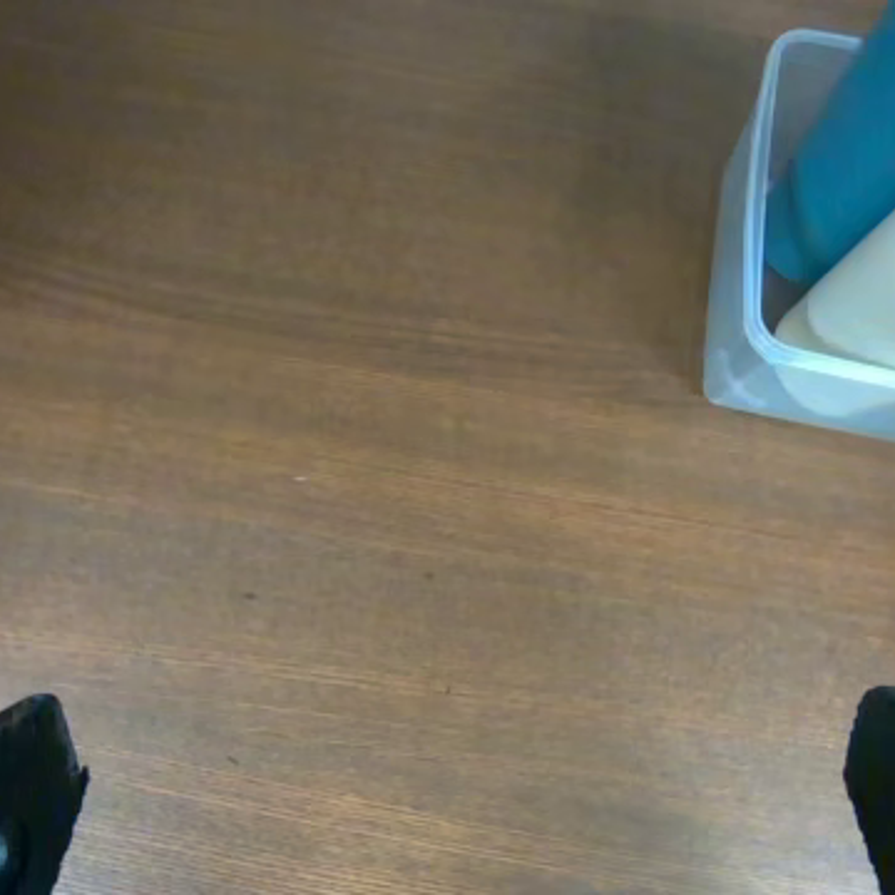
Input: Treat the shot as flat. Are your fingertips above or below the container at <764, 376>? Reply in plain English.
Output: In the shot, the fingertips are below the container at <764, 376>.
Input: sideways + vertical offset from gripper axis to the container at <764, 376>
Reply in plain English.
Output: Move the gripper 0.142 meters right and 0.069 meters down.
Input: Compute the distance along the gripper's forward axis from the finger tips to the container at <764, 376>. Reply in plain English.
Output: 0.297 meters in the pointing direction.
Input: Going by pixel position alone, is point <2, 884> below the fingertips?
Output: Yes.
